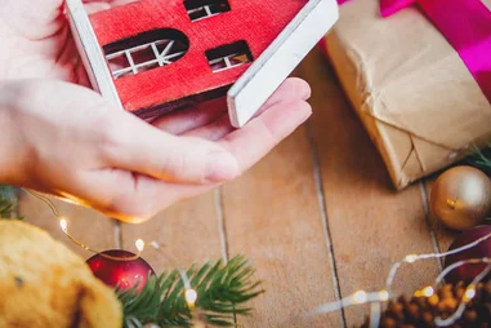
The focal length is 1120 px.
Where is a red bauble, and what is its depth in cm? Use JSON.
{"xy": [482, 252], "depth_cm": 61.2}
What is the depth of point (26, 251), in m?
0.563
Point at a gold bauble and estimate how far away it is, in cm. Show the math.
Position in the image: (462, 198)
Edge pixels: (438, 218), (486, 176)
Span in the image = sqrt((486 - 438)^2 + (218 - 176)^2) = 64 px
Actual span: about 3.8 cm
Depth = focal length * actual span / span in the image = 1120 * 3.8 / 64 = 66.5 cm
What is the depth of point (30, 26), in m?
0.707
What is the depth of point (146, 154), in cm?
59.6
